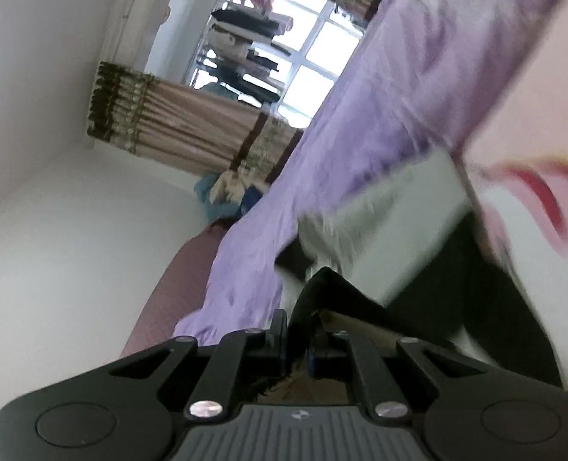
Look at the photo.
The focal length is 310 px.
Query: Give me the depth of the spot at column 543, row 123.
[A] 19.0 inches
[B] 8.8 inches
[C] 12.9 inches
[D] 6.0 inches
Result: B
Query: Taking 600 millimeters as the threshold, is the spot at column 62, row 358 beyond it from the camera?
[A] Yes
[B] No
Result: A
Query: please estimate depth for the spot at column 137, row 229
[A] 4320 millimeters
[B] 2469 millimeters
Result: B
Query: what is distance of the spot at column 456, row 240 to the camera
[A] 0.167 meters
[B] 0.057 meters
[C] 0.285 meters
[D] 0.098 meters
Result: C
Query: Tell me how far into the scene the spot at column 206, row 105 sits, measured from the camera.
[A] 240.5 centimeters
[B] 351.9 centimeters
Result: A
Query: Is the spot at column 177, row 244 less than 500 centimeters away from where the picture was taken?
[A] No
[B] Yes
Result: B
